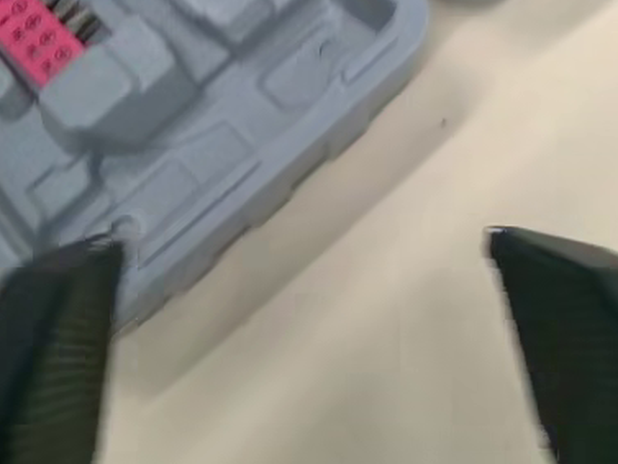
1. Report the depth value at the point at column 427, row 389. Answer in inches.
5.6 in, roughly.
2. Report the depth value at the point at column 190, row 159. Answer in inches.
6.3 in, roughly.
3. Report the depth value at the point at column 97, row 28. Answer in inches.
6.7 in, roughly.
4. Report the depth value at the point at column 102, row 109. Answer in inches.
6.1 in, roughly.
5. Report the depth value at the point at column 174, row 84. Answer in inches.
6.3 in, roughly.
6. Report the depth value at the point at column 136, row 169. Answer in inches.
6.2 in, roughly.
